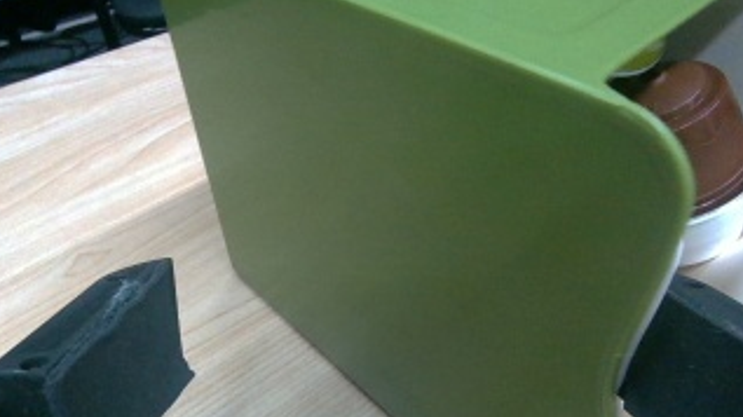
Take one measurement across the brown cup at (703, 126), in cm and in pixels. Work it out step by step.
Physical size ≈ 4.3 cm
Edge pixels: (672, 66), (737, 193)
Apparent size = sqrt((737 - 672)^2 + (193 - 66)^2) = 143 px
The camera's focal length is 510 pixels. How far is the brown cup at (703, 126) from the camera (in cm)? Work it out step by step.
Depth = focal length * physical size / apparent size = 510 * 4.3 / 143 = 15.3 cm
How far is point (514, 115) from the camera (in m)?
0.074
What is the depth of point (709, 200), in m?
0.154
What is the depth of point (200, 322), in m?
0.200
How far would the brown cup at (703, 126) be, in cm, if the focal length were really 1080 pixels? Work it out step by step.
Depth = focal length * physical size / apparent size = 1080 * 4.3 / 143 = 32.5 cm
